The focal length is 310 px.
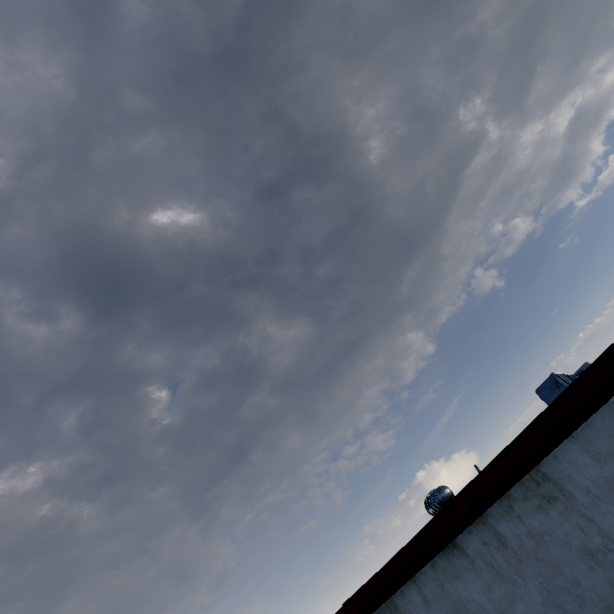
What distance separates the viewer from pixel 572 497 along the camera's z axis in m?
2.77

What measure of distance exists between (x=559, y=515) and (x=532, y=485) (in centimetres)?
27

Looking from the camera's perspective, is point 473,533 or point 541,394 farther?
point 541,394

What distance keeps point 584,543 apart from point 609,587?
299 millimetres

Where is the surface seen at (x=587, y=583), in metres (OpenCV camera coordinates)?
(2.39, 2.36, 2.62)

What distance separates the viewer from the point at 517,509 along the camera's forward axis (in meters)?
3.04

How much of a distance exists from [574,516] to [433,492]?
343 centimetres

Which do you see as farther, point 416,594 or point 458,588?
point 416,594

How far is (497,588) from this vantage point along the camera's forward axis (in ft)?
10.0

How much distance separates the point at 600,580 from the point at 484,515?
89 cm

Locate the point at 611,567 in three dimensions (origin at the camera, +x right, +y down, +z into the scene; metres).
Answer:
(2.51, 2.15, 2.53)

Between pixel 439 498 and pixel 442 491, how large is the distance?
0.13 m

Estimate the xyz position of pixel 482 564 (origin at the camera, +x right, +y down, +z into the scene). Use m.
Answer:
(1.81, 2.67, 3.18)

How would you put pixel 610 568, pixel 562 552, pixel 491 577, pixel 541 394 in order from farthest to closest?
pixel 541 394 > pixel 491 577 > pixel 562 552 > pixel 610 568

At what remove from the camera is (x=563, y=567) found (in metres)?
2.74

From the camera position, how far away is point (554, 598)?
2752mm

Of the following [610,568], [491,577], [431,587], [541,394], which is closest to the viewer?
[610,568]

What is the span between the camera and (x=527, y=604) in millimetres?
2877

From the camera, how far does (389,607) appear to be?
3.80 metres

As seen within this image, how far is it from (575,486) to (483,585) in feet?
4.69

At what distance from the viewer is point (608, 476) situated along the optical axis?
2629mm

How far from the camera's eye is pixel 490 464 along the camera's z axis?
3.20 meters
